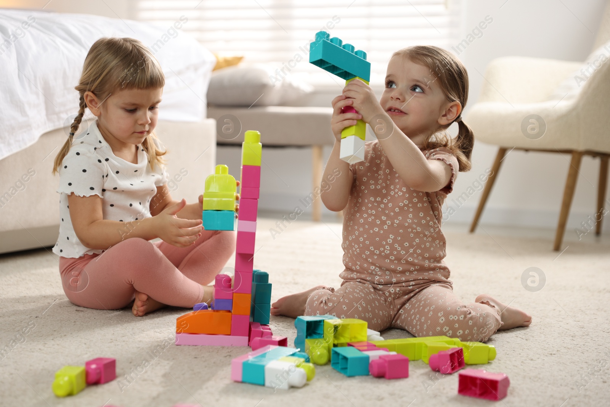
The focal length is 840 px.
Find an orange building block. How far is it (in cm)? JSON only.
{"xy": [205, 322], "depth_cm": 149.4}
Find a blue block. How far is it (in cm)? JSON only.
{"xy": [338, 57], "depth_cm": 142.4}
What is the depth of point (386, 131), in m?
1.52
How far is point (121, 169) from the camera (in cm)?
173.5
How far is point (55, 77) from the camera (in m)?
2.15
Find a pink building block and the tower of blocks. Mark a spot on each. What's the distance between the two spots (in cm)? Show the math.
Pink building block: pixel (210, 340), depth ≈ 149.2 cm
Tower of blocks: pixel (247, 282), depth ≈ 148.2 cm
Difference across the image ≈ 12.3 cm
Depth difference = 149.2 - 148.2 = 1.0 cm
Total distance = sqrt(difference across the image^2 + depth difference^2) = sqrt(12.3^2 + 1.0^2) = 12.3 cm
